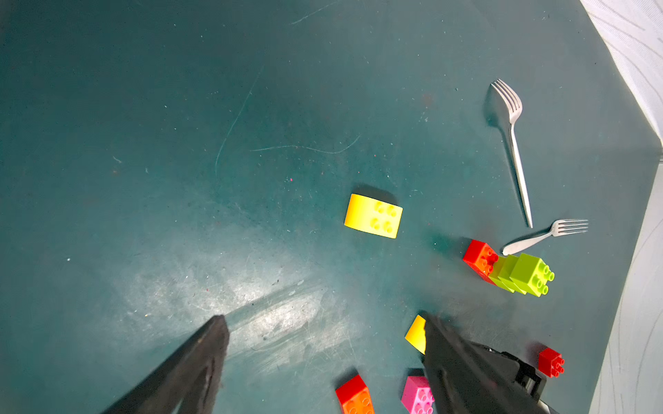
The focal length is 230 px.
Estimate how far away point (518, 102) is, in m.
0.31
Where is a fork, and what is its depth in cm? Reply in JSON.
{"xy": [569, 226], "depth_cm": 42.0}
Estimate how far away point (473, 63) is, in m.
0.29
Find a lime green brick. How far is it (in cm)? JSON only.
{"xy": [530, 276], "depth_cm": 25.3}
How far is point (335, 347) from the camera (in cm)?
25.1
